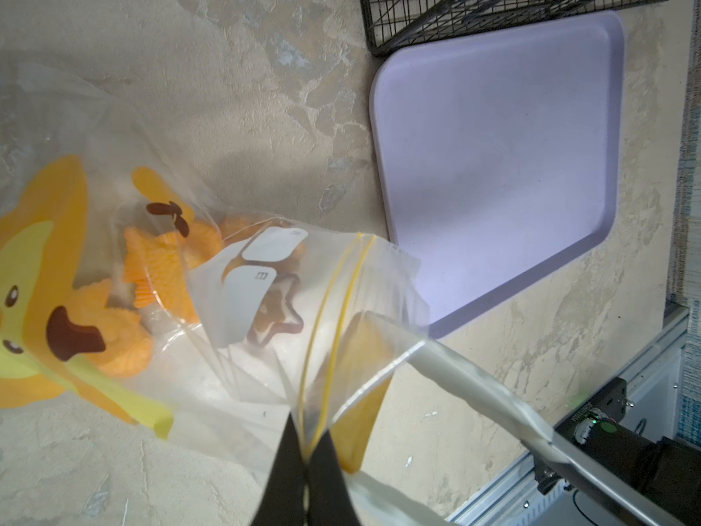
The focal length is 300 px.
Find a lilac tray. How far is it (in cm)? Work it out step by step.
Pixel: (496, 111)
Opposite edges: (488, 33), (534, 282)
Size in the image = √((534 − 488)² + (282 − 33)²) = 253 px
Real size ≈ 22.6 cm
Depth = focal length × real size ÷ size in the image = 300 × 22.6 ÷ 253 = 26.8 cm
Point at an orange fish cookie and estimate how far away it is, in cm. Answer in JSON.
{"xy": [125, 358], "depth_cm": 16.5}
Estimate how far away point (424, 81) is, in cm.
22.5
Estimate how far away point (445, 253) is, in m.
0.262
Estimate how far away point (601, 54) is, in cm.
29.5
